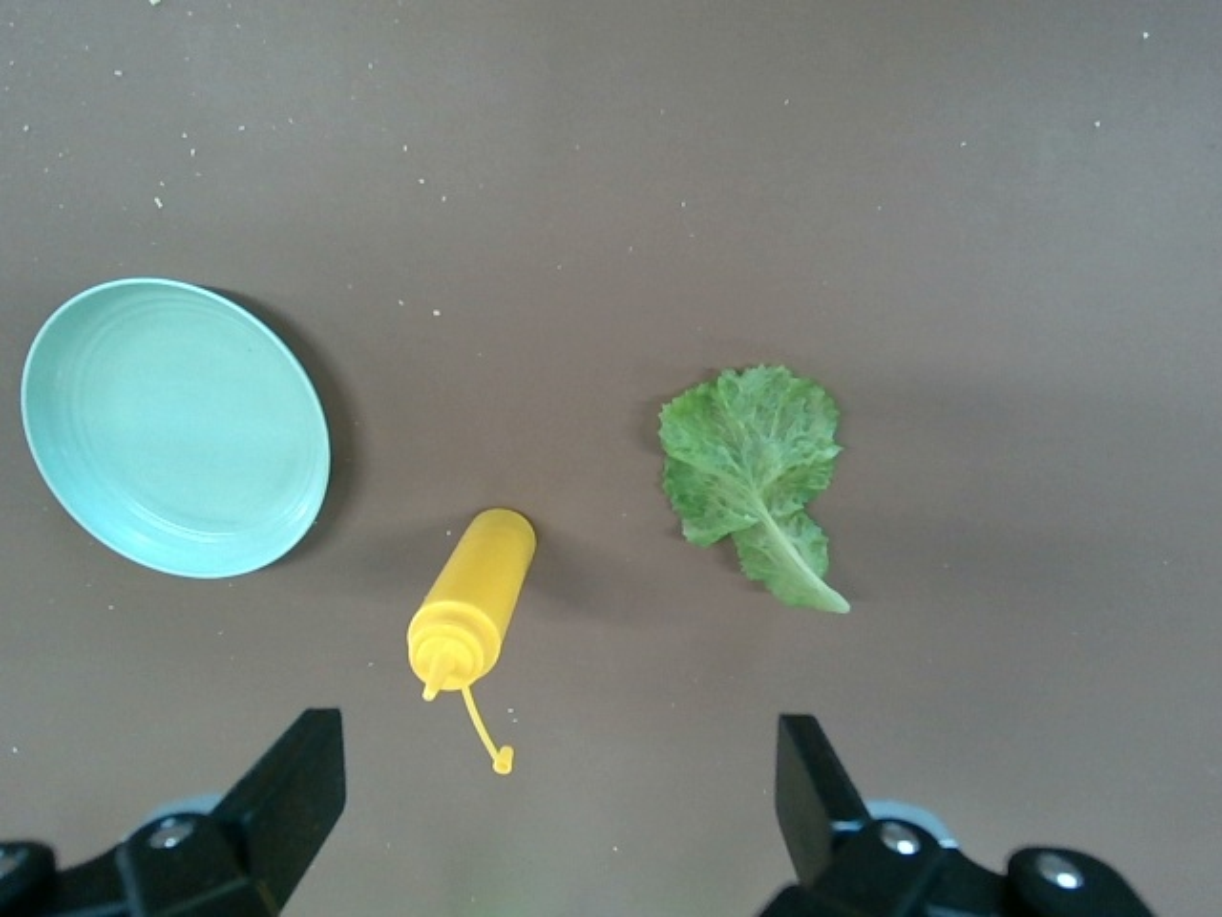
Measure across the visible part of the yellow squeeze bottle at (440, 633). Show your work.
Real span ≈ 4.8 cm
Edges: (407, 630), (500, 640)
Span in pixels = √((500 − 407)² + (640 − 630)²) = 94 px
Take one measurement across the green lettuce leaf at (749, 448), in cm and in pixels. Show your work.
Real span ≈ 13.6 cm
Edges: (745, 372), (757, 580)
Span in pixels = √((757 − 745)² + (580 − 372)²) = 208 px
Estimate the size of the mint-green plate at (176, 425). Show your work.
Real span ≈ 19.9 cm
Edges: (58, 310), (293, 545)
Span in pixels = √((293 − 58)² + (545 − 310)²) = 332 px
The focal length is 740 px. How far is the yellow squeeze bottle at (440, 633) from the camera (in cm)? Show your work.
Depth = focal length × real span ÷ span in pixels = 740 × 4.8 ÷ 94 = 37.8 cm
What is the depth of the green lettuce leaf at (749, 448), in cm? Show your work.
Depth = focal length × real span ÷ span in pixels = 740 × 13.6 ÷ 208 = 48.4 cm
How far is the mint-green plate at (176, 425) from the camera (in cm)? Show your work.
Depth = focal length × real span ÷ span in pixels = 740 × 19.9 ÷ 332 = 44.4 cm
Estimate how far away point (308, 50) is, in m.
0.41
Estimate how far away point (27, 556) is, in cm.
53.1
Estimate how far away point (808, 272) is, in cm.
44.0
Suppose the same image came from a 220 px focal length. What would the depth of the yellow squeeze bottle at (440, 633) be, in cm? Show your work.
Depth = focal length × real span ÷ span in pixels = 220 × 4.8 ÷ 94 = 11.2 cm
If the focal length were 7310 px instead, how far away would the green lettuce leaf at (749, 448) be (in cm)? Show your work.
Depth = focal length × real span ÷ span in pixels = 7310 × 13.6 ÷ 208 = 478.0 cm
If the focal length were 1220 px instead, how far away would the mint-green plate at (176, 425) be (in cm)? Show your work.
Depth = focal length × real span ÷ span in pixels = 1220 × 19.9 ÷ 332 = 73.1 cm
